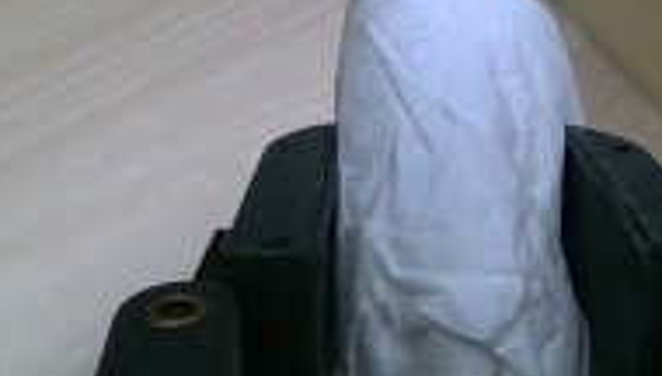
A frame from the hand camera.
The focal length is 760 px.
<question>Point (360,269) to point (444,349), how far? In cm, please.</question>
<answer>1.3 cm</answer>
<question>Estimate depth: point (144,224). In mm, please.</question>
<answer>210 mm</answer>
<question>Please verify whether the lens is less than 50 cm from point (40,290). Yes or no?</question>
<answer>Yes</answer>
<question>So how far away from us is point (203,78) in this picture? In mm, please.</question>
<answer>230 mm</answer>
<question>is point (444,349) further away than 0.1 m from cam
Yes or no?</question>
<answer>No</answer>
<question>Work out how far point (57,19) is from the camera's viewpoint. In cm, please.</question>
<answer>24.1 cm</answer>
